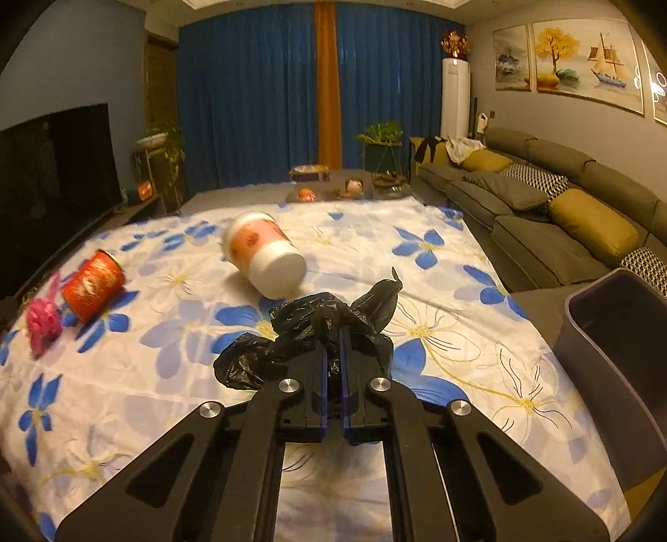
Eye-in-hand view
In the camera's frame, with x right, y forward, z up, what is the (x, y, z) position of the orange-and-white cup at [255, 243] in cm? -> (-7.2, 23.6, 2.8)
